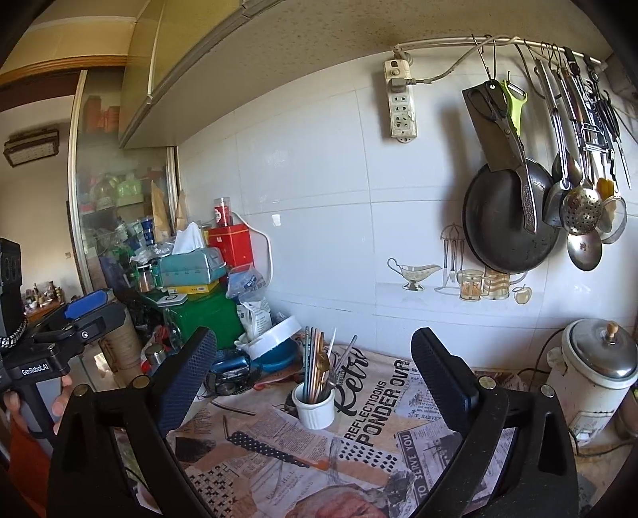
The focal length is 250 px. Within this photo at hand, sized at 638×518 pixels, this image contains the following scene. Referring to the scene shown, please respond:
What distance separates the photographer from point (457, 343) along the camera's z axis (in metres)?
0.522

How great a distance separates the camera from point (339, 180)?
0.590 m

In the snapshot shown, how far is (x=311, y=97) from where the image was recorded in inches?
21.90

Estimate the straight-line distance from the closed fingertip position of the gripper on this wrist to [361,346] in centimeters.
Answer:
61.3

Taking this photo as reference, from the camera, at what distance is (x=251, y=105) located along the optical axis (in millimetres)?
667

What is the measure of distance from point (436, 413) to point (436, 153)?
590 millimetres

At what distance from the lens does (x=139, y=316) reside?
2.114ft

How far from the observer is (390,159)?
506mm

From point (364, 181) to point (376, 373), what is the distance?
1.701 ft

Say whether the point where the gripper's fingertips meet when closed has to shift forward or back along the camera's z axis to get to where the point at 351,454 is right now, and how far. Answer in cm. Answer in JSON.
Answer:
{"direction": "forward", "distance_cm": 25.8}

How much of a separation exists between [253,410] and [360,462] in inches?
11.98

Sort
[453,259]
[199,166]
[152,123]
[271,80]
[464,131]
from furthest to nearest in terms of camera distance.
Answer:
[199,166] → [152,123] → [271,80] → [453,259] → [464,131]

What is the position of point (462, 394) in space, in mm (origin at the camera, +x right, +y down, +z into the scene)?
(53, 46, 66)

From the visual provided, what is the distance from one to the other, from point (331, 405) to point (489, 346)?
0.413 metres

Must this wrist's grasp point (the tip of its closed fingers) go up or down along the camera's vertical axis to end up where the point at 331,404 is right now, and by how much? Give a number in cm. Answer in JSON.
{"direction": "down", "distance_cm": 26.6}

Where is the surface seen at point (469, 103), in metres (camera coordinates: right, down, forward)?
(0.299, -0.305, 0.322)

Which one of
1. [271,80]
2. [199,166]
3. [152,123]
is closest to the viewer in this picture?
[271,80]

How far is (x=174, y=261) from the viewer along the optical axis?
0.693m

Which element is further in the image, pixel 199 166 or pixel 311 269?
pixel 199 166

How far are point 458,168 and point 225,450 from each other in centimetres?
79.9

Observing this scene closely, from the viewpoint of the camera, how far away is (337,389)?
596mm

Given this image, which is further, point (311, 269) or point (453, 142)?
point (311, 269)

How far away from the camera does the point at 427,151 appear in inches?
17.88

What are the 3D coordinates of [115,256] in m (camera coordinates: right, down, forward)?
(-0.842, -0.028, 0.812)

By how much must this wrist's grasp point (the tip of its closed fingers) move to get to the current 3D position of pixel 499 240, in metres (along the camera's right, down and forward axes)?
(0.350, -0.080, 0.234)

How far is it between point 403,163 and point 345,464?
0.650m
